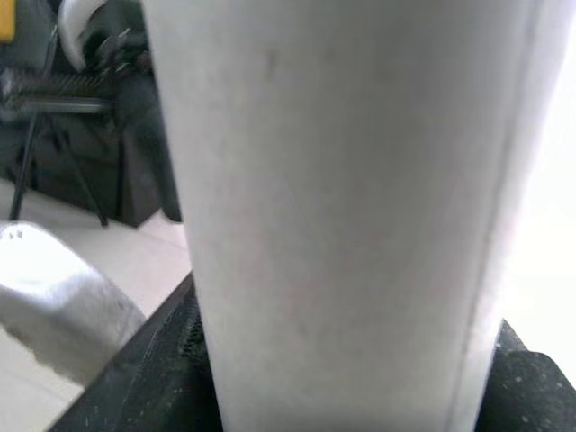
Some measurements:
depth at the surface at <398, 29> (cm) = 4
the surface at <426, 371> depth from viewpoint (cm) = 6
camera-to-surface at <517, 362> distance (cm) = 6
distance from the surface at <430, 314> to the surface at <198, 373> (cm) = 4
straight-line distance the surface at <398, 29> to the surface at <160, 374> (cm) = 6
the surface at <198, 373> camera distance (cm) = 6
straight-line distance the surface at <284, 238> to the surface at <426, 371> (cm) = 3
depth to the surface at <160, 374> (cm) = 6
